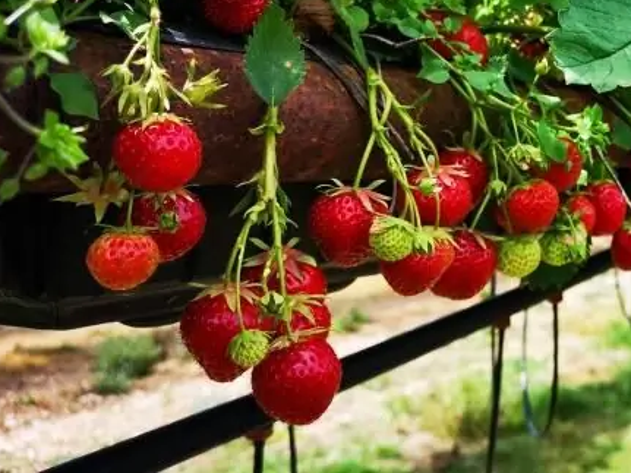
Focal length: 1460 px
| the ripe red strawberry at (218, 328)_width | 3 centimetres. |
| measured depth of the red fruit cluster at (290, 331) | 54 centimetres. |
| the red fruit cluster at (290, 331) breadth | 6 centimetres. |
